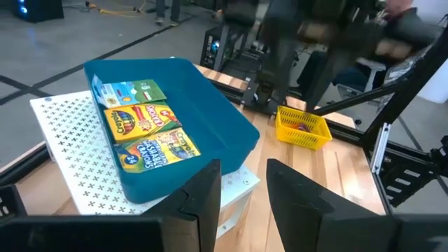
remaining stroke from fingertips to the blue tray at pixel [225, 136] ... 26.0 centimeters
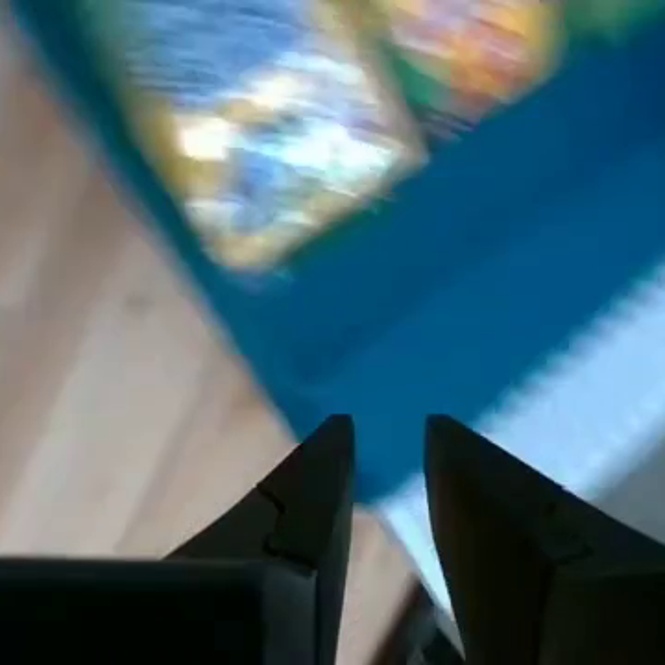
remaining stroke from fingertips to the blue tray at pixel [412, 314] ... 13.8 centimeters
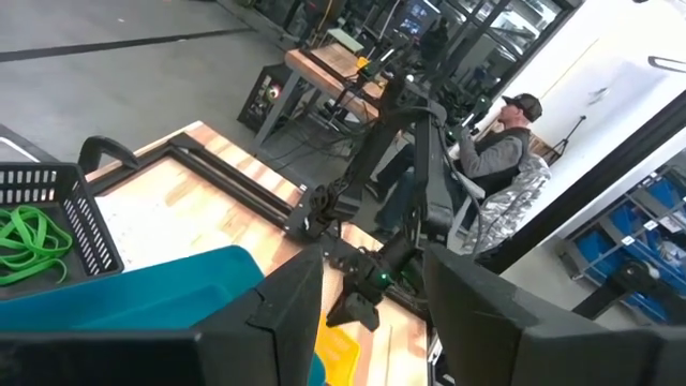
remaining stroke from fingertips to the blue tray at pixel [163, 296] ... 22.1 centimeters
